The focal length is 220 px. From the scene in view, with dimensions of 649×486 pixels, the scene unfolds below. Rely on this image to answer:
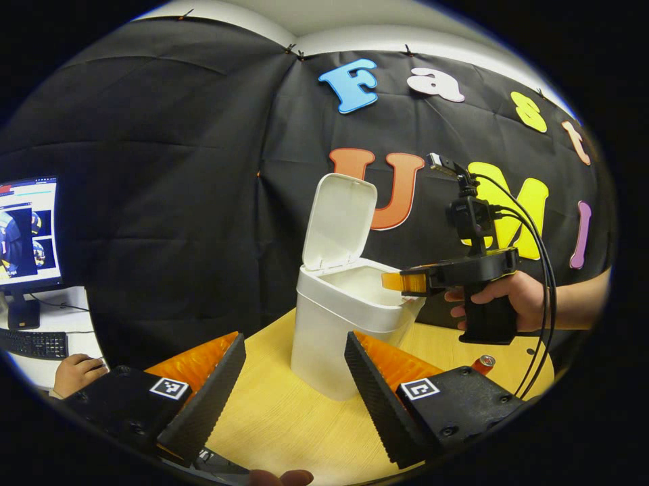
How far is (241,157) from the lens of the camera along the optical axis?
674 mm

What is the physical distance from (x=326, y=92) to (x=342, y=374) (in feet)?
3.37

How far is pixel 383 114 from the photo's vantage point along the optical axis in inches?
24.67

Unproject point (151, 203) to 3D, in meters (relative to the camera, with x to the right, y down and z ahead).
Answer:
(-0.510, -0.141, 0.486)

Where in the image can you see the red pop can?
(483, 364)

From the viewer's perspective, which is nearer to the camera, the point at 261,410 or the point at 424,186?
the point at 261,410

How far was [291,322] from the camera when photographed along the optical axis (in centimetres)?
61.6

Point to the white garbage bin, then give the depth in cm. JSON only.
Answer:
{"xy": [330, 324], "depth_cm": 30.3}

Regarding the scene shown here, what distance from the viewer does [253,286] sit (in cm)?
82.6

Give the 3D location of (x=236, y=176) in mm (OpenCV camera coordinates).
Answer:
(-303, -269, 681)

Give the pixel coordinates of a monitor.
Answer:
(15, 236)

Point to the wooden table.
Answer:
(289, 425)

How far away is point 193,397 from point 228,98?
874 millimetres

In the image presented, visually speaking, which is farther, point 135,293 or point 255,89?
point 255,89

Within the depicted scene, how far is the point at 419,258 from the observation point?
2.071 ft

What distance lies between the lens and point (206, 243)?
65.3cm

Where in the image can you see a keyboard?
(33, 342)

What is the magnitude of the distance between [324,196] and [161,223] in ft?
1.74

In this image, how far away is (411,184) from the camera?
62.3 centimetres

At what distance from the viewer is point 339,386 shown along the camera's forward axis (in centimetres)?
31.3

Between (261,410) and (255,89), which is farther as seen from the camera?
(255,89)

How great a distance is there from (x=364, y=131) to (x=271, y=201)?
44.8cm
